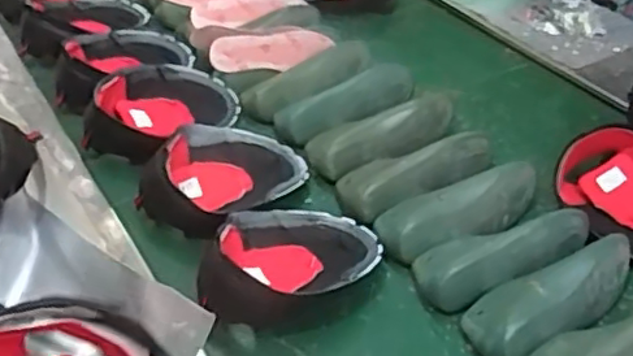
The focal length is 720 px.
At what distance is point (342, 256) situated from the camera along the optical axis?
96.3 cm

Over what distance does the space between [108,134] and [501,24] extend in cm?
79.0

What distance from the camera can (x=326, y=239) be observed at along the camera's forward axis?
0.972 m

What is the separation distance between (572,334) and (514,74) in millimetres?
654

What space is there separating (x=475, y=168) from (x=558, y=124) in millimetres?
281

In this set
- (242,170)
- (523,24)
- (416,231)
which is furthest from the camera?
(523,24)

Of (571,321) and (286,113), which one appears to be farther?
(286,113)

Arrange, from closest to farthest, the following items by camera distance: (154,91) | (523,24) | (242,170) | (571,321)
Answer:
(571,321) < (242,170) < (154,91) < (523,24)

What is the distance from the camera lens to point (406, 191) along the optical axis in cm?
98.4

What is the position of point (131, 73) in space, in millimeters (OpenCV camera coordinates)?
(-291, -166, 1177)

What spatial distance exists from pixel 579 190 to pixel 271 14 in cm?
66.3

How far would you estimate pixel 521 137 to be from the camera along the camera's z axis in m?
1.171

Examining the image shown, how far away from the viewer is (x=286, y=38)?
1.267 meters

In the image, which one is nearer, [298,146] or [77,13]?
[298,146]

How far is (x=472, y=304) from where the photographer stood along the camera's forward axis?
86.4 centimetres

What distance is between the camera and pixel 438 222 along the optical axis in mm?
931

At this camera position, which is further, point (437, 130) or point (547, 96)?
point (547, 96)

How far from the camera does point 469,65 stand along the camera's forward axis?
1.361 metres

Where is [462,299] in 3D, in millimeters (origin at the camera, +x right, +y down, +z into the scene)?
(176, 147, 863)

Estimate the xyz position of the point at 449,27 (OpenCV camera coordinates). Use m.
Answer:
(0.269, -0.305, 1.452)

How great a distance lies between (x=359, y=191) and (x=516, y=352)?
324mm

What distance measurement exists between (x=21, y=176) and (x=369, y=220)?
45.2 cm

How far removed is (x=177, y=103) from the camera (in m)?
1.212
